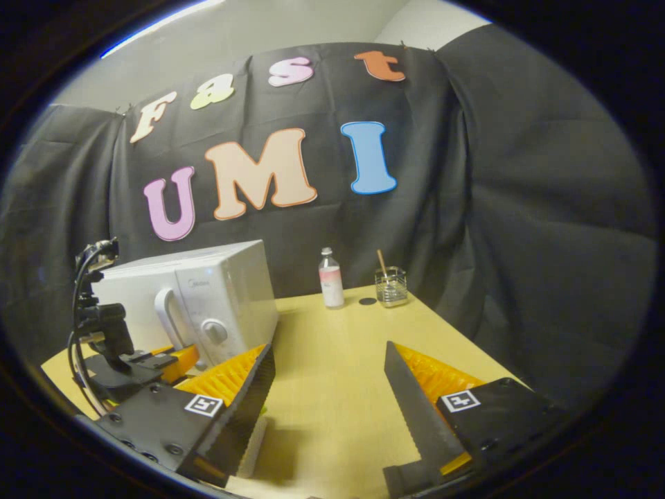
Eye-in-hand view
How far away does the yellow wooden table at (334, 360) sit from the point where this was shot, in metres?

about 0.370 metres

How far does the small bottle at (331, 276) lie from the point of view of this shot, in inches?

about 24.4 inches

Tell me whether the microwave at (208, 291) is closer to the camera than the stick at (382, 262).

yes

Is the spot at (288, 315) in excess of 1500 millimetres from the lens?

no

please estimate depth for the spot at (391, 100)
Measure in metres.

about 0.658 metres

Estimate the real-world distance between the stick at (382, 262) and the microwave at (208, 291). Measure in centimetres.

about 50.5 centimetres

